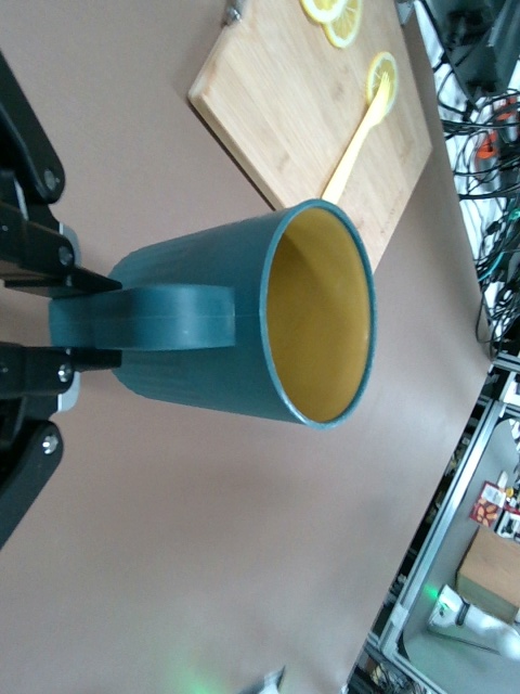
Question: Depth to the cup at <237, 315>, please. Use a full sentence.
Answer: From the viewpoint of this photo, the cup at <237, 315> is 0.120 meters away.

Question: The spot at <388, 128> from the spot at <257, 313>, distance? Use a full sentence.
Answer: Between the spot at <388, 128> and the spot at <257, 313>, the distance is 0.446 meters.

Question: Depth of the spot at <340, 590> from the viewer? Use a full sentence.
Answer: The spot at <340, 590> is at a depth of 0.916 meters.

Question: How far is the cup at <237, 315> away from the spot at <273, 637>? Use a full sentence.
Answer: The cup at <237, 315> and the spot at <273, 637> sit about 0.780 meters from each other.

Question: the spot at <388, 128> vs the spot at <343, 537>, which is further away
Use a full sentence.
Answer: Comparing the spot at <343, 537> and the spot at <388, 128>, the more distant object is the spot at <343, 537>.

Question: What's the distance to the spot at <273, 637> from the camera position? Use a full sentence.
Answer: From the viewpoint of this photo, the spot at <273, 637> is 0.715 meters away.

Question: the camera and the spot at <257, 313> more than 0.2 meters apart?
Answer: No.

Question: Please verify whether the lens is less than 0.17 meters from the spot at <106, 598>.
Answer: No.

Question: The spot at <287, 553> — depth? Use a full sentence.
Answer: The distance between the lens and the spot at <287, 553> is 0.651 meters.

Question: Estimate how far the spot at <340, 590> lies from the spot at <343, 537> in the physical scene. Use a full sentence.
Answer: The distance separating the spot at <343, 537> and the spot at <340, 590> is roughly 0.186 meters.

